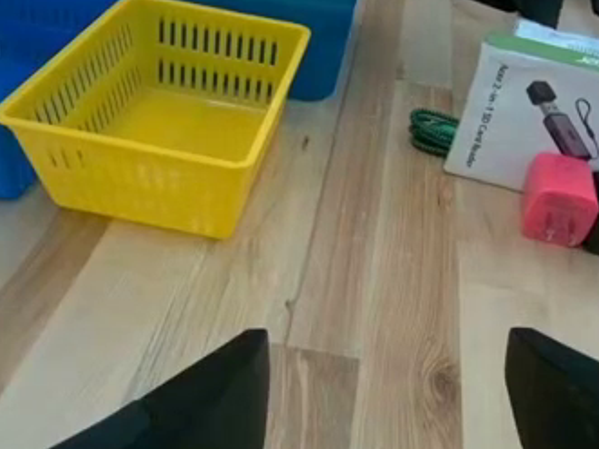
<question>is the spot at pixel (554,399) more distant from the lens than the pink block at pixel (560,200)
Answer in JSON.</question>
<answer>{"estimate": false}</answer>
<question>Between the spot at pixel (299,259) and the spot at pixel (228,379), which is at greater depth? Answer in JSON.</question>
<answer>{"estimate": "spot at pixel (299,259)"}</answer>
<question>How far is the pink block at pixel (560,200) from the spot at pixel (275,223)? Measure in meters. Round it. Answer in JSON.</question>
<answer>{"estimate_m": 0.15}</answer>
